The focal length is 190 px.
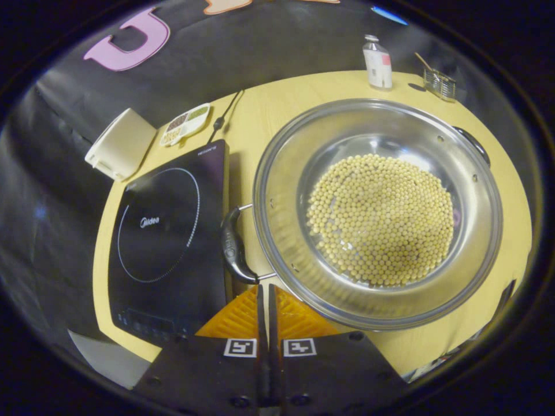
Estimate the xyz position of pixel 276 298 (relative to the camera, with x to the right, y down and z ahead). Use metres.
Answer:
(0.000, 0.072, 0.116)

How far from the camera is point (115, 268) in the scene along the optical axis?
8.05 inches

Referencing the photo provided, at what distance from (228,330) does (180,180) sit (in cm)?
23.6

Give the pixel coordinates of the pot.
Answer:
[476, 173]

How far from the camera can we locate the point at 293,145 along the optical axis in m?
0.202

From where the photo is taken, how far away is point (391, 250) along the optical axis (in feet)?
0.569

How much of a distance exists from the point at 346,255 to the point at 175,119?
606 mm

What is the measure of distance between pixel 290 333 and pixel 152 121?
71.4 cm

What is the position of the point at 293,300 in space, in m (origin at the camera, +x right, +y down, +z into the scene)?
(0.012, 0.072, 0.113)

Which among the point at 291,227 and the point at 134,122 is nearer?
the point at 291,227

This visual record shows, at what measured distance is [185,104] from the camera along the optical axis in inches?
17.65

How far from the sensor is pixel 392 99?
29.0cm

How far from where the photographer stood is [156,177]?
0.267 m

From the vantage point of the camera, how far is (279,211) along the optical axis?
19.0cm

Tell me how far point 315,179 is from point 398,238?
0.434ft

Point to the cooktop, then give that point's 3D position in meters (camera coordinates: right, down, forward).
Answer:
(165, 230), at (-0.147, 0.034, 0.210)

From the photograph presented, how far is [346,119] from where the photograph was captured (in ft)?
0.661

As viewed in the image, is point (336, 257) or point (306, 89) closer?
point (336, 257)

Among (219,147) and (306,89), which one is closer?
(219,147)
